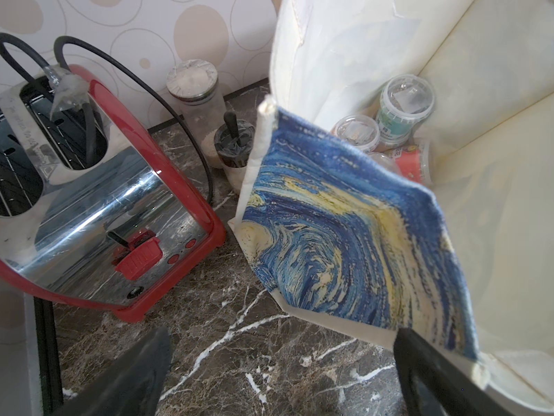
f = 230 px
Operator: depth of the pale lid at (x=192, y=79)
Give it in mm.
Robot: Depth: 311 millimetres.
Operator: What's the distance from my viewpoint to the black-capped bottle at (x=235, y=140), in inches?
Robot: Depth: 12.0 inches.
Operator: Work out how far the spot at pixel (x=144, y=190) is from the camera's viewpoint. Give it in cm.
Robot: Somewhere near 22.9 centimetres.
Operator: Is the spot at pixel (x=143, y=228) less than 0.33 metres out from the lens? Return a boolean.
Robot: True
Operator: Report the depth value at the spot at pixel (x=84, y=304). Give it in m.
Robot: It's about 0.247 metres away.
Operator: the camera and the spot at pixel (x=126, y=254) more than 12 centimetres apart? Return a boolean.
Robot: True
